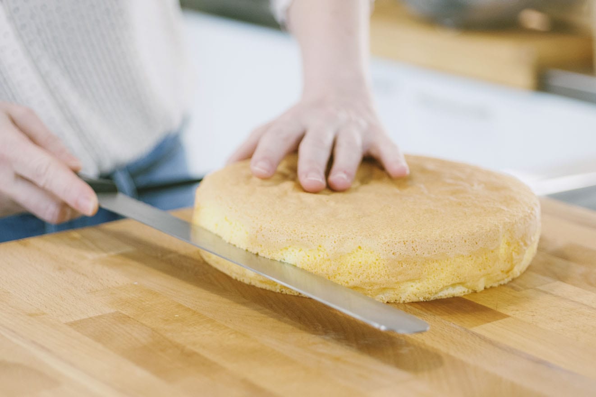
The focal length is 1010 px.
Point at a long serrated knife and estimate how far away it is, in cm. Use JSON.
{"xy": [260, 265], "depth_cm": 70.1}
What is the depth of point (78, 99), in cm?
91.9
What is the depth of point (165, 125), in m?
0.995
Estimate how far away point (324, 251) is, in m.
0.695
